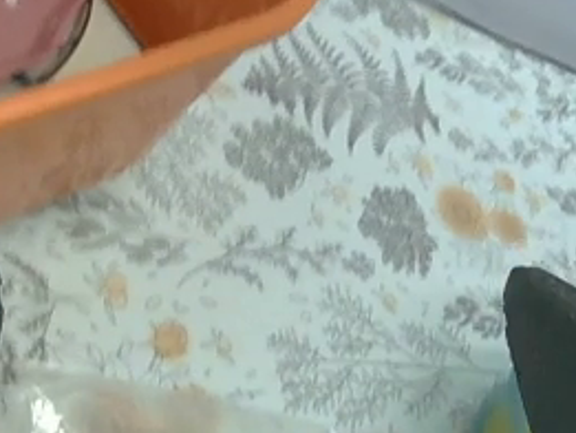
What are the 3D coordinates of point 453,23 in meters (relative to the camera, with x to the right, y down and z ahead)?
(0.131, -0.154, 0.687)

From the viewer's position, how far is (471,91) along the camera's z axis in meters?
0.649

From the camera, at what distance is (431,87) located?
2.063ft

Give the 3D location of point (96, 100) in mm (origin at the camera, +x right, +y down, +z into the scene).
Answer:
(-61, -37, 271)

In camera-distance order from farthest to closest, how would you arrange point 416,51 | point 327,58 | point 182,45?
point 416,51 → point 327,58 → point 182,45

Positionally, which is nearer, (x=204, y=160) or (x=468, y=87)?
(x=204, y=160)

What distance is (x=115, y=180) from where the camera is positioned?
0.458 meters

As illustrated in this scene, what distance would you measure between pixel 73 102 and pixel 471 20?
0.514m

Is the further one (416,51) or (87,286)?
(416,51)

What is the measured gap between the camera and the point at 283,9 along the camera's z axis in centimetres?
32.7

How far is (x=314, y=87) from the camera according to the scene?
567 millimetres

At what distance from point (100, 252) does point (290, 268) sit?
0.111 metres

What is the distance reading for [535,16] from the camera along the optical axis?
710 millimetres

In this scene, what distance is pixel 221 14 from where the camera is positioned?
40.9 centimetres

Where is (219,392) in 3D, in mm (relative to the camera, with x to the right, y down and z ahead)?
(-34, 87, 433)

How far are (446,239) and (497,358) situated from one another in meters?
0.081

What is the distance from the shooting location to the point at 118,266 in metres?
0.436

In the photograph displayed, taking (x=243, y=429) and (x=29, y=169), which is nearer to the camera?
(x=29, y=169)

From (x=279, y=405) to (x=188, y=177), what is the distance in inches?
5.25

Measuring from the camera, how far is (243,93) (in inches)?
20.96

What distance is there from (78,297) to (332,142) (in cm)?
20.6

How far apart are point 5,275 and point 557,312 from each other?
32.7 centimetres

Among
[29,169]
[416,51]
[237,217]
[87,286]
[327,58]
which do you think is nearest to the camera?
[29,169]
